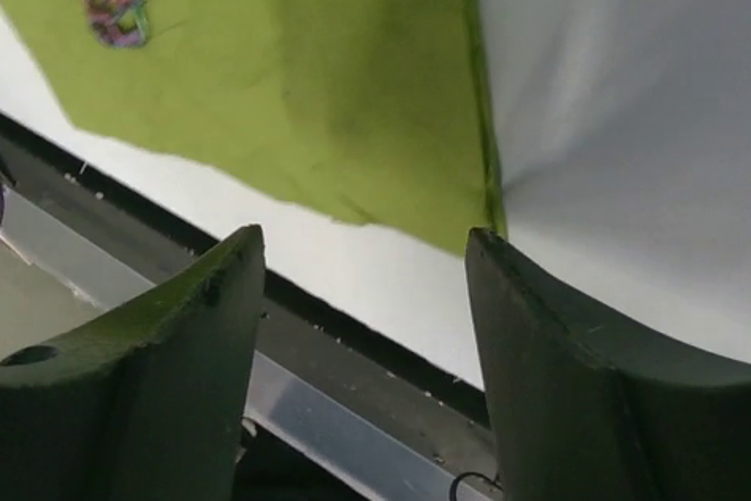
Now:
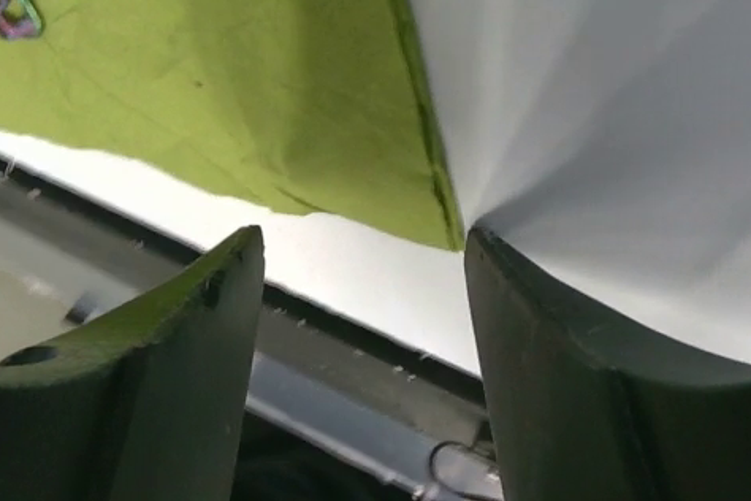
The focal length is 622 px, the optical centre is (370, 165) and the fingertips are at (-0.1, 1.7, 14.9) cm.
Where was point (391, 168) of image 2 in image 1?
[449, 182]
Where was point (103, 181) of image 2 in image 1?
[170, 186]
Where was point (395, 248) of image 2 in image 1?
[442, 263]
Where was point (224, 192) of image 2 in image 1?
[288, 200]
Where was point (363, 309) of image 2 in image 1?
[403, 328]
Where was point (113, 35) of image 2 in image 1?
[212, 48]
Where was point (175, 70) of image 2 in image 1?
[263, 82]
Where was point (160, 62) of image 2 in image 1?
[251, 74]
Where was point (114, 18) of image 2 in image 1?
[217, 32]
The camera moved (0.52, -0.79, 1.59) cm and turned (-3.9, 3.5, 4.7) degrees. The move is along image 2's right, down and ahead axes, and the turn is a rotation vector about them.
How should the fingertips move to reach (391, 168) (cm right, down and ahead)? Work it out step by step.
In image 1: (449, 182)
Lens distortion: small
Without the rotation = (449, 182) rotated by (3.9, -3.5, -4.7) degrees = (410, 135)
Shift in y = 135 - 168 = -33 px
Pixels from centre = 135 - 165 = -30 px
Depth = (focal length · move down - pixels from centre · move ahead) / shift = (622 · (-0.79) - (-30) · 1.59) / (-33) = (-491.38 - (-47.7)) / (-33) = -443.68 / (-33) = 13.4 cm
Right of the camera = (x - centre x) · depth / focal length = (391 - 370) · 13.4 / 622 = 0.5 cm
Down from the camera = (y - centre y) · depth / focal length = (168 - 165) · 13.4 / 622 = 0.1 cm
Offset = (right, down, depth) - fingertips = (0.5, 0.1, 13.4) - (-0.1, 1.7, 14.9) = (0.6, -1.6, -1.5) cm
Would closing now pinch that exact spot? no
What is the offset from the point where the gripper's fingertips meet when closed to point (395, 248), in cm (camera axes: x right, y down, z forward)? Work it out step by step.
In image 1: (442, 263)
Lens distortion: small
Without the rotation = (442, 263) rotated by (3.9, -3.5, -4.7) degrees = (409, 215)
Shift in y = 215 - 248 = -33 px
Pixels from centre = 215 - 165 = 50 px
Depth = (focal length · move down - pixels from centre · move ahead) / shift = (622 · (-0.79) - 50 · 1.59) / (-33) = (-491.38 - 79.5) / (-33) = -570.88 / (-33) = 17.3 cm
Right of the camera = (x - centre x) · depth / focal length = (395 - 370) · 17.3 / 622 = 0.7 cm
Down from the camera = (y - centre y) · depth / focal length = (248 - 165) · 17.3 / 622 = 2.3 cm
Offset = (right, down, depth) - fingertips = (0.7, 2.3, 17.3) - (-0.1, 1.7, 14.9) = (0.8, 0.6, 2.4) cm
Would closing now pinch that exact spot? no
